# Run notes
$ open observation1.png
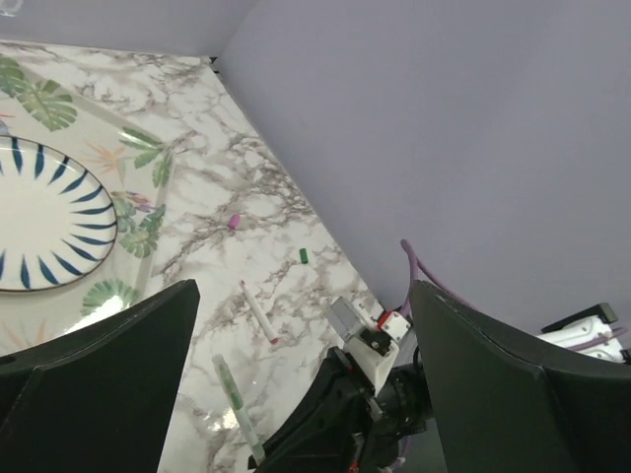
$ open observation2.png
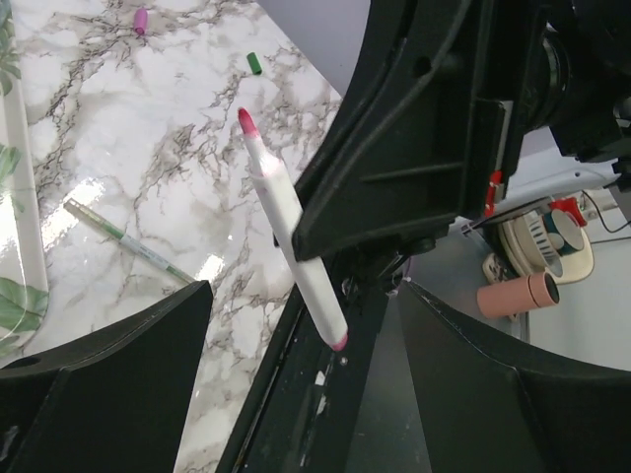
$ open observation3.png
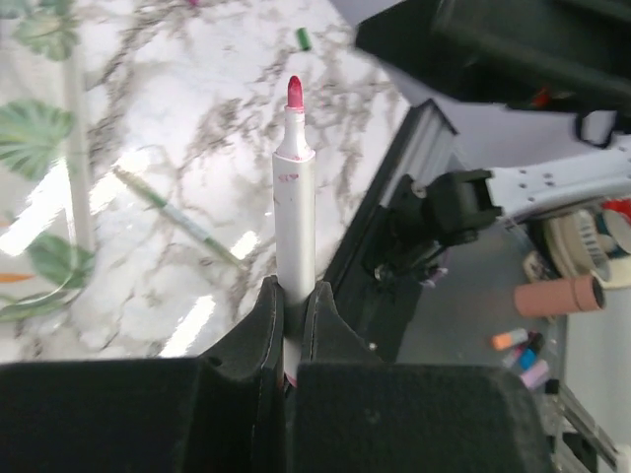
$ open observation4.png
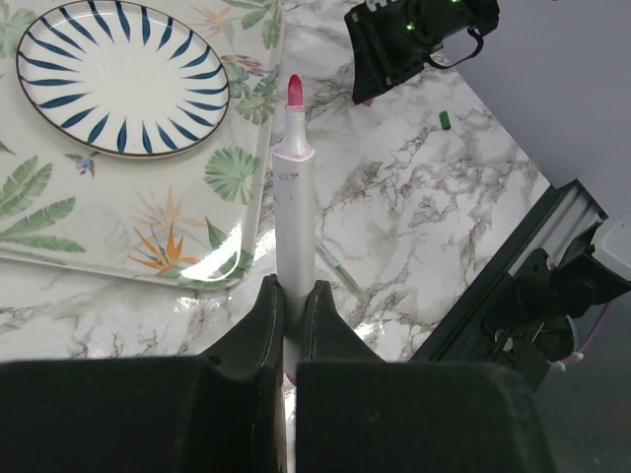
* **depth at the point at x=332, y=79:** 22.1 inches
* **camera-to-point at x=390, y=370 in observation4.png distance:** 1.3 inches
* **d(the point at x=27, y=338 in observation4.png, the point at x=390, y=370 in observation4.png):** 14.8 inches
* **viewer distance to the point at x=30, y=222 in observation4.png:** 13.3 inches
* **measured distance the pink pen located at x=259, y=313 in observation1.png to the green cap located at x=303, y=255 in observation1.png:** 7.3 inches
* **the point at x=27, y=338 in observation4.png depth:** 12.3 inches
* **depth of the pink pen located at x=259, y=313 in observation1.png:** 24.3 inches
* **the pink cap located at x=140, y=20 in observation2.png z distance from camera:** 17.4 inches
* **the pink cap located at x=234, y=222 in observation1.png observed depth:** 26.9 inches
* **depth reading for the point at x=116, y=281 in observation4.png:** 13.9 inches
